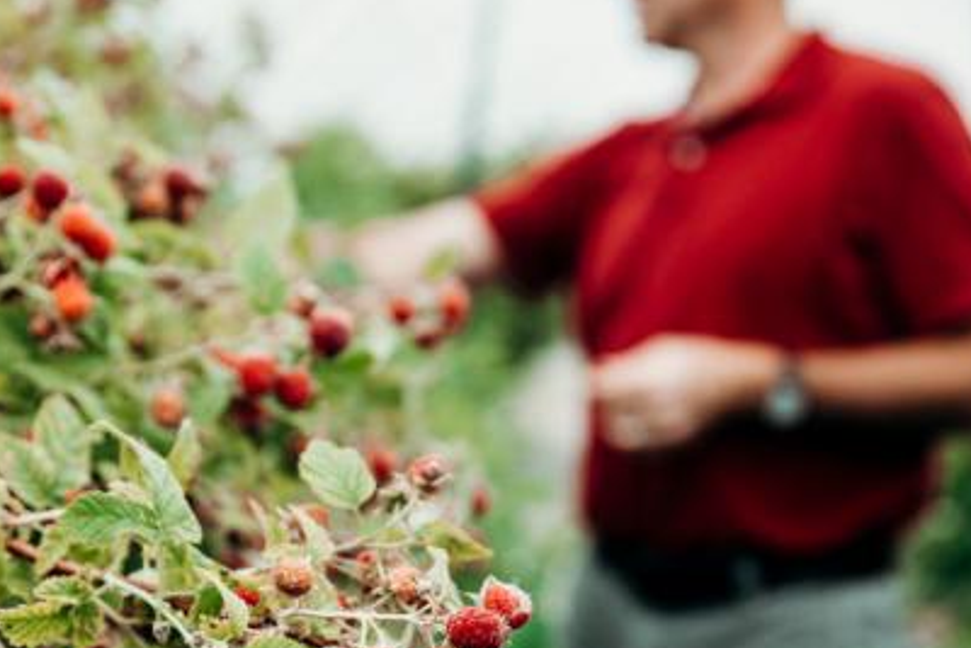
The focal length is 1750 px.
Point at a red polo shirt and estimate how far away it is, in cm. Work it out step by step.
Position in the image: (773, 270)
Edges: (622, 537), (899, 66)
Apparent span = sqrt((899 - 622)^2 + (537 - 66)^2) = 546 px
Real span ≈ 56.2 cm
Depth = focal length * real span / apparent span = 1750 * 56.2 / 546 = 180.1 cm
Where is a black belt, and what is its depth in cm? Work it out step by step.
Position in the image: (736, 569)
Edges: (615, 576), (894, 561)
Apparent span = sqrt((894 - 615)^2 + (576 - 561)^2) = 279 px
Real span ≈ 29.9 cm
Depth = focal length * real span / apparent span = 1750 * 29.9 / 279 = 187.5 cm
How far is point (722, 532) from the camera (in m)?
1.815
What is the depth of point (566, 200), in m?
2.091
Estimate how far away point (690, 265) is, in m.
1.790
